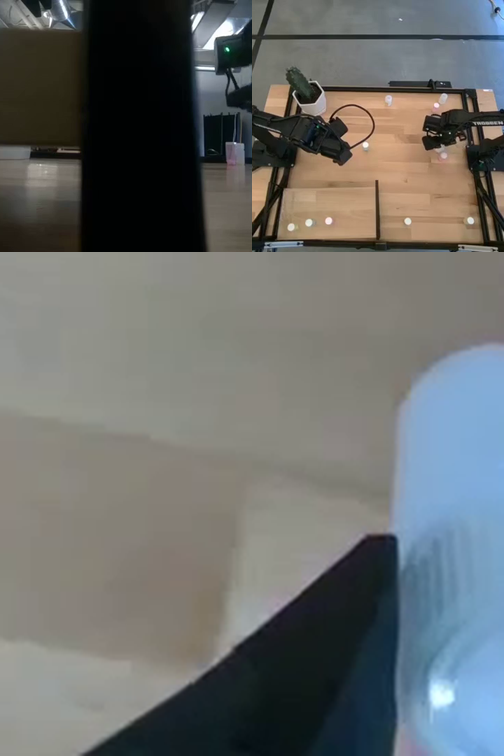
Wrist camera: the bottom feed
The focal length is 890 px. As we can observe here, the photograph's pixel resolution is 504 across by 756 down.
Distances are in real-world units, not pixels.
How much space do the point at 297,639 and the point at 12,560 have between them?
10.9cm

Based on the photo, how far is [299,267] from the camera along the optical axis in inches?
5.46

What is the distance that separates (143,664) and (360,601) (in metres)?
0.106

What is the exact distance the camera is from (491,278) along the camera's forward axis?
133 millimetres

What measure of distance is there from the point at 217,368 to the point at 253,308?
0.012m

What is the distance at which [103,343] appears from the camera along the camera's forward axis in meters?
0.152

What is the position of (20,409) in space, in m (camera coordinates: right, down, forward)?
(-0.038, -0.016, 0.160)

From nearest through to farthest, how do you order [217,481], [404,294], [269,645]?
1. [269,645]
2. [404,294]
3. [217,481]

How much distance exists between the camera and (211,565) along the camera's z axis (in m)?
0.170

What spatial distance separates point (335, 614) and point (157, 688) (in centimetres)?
11.1

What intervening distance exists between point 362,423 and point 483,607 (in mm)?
68

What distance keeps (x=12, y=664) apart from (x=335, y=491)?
0.075m

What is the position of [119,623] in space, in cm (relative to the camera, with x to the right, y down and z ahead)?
(-2.4, 2.2, 18.0)

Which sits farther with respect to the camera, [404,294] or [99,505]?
[99,505]

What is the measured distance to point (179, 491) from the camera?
163 millimetres

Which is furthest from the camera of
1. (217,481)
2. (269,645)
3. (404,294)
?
(217,481)

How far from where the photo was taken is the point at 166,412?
0.511 feet

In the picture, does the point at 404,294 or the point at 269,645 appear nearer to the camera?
the point at 269,645

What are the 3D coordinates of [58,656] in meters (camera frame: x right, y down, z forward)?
(-0.036, 0.029, 0.186)

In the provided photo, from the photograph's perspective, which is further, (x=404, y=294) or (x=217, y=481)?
(x=217, y=481)

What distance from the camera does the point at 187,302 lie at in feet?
0.476

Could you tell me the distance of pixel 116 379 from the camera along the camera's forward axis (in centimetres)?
15.4

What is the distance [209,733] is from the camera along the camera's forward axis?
0.210 feet
